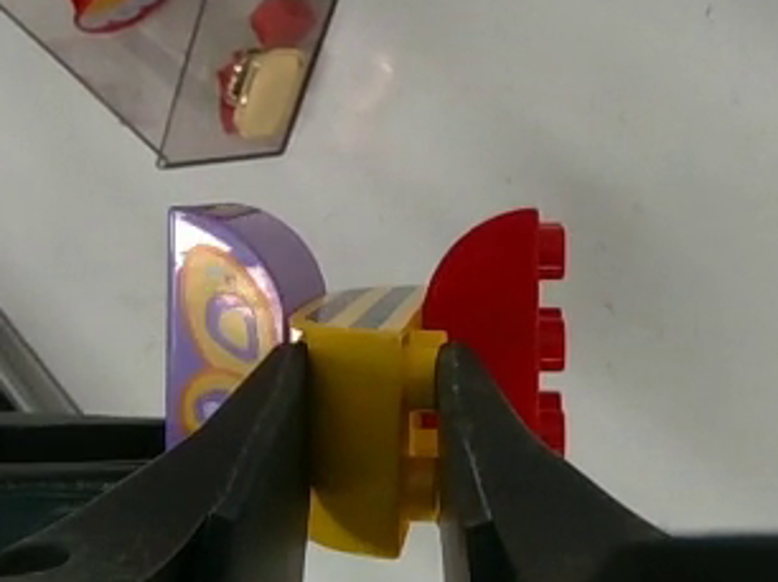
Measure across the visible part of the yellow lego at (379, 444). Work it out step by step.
Actual span ≈ 3.9 cm
Endpoints: (364, 291), (390, 557)
Apparent span = √((390 − 364)² + (557 − 291)²) = 267 px
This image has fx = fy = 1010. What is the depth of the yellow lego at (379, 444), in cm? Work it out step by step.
Distance from the camera = focal length × actual span / apparent span = 1010 × 3.9 / 267 = 14.8 cm
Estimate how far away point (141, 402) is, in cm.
53.8
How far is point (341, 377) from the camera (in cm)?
13.8
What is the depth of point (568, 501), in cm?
8.6
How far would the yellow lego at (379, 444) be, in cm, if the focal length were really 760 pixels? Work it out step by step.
Distance from the camera = focal length × actual span / apparent span = 760 × 3.9 / 267 = 11.1 cm
